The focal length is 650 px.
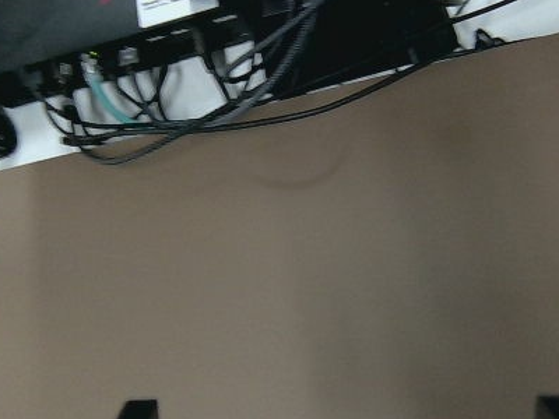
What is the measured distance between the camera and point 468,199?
462 mm

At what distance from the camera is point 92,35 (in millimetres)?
575

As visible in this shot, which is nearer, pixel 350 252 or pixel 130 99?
pixel 350 252

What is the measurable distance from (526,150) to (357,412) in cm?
22.3

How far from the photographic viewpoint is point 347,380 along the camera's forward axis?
1.426 feet

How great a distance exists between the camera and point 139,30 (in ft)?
1.857

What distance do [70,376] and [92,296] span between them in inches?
2.35

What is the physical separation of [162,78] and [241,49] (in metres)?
0.079

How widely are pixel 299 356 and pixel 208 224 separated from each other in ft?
0.408

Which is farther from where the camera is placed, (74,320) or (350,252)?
(74,320)

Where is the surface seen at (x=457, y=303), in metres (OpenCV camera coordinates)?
(0.118, 0.062, 0.432)

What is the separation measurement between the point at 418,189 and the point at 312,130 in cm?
9.6

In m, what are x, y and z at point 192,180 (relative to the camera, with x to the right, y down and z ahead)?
(-0.069, -0.023, 0.518)

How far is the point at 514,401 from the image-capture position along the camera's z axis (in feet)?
1.330

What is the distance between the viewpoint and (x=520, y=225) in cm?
44.7

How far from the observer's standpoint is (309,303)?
18.12 inches

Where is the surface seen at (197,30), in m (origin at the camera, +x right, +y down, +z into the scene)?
(-0.072, -0.159, 0.570)

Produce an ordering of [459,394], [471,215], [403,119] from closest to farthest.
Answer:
1. [459,394]
2. [471,215]
3. [403,119]

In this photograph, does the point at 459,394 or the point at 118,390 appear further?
the point at 118,390

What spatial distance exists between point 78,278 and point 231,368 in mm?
147

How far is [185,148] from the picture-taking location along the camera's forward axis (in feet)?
1.734

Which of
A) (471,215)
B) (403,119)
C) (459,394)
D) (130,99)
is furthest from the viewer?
(130,99)

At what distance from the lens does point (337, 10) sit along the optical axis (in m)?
0.549
